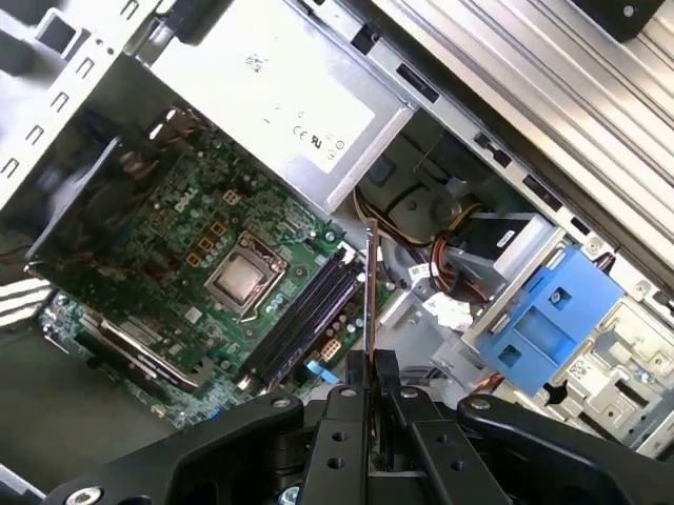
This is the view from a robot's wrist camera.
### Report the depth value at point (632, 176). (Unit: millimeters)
391 mm

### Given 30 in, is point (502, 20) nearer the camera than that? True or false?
True

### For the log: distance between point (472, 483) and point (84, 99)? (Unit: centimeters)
24.4 cm

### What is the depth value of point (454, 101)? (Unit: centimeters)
22.4 cm

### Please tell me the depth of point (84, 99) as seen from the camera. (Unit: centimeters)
21.5 cm

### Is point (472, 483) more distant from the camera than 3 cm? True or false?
True

